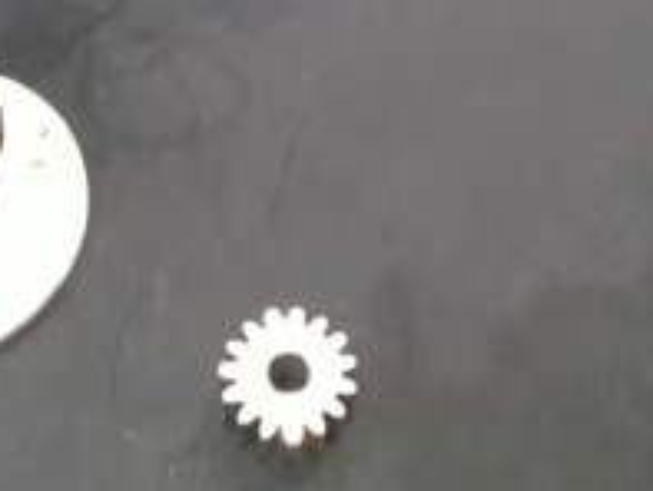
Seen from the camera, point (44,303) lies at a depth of 433 mm.
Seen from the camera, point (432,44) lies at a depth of 494 mm.
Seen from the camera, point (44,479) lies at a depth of 407 mm.
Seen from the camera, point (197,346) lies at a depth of 430 mm.
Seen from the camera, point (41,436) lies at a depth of 414 mm.
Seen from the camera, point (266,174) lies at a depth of 463 mm.
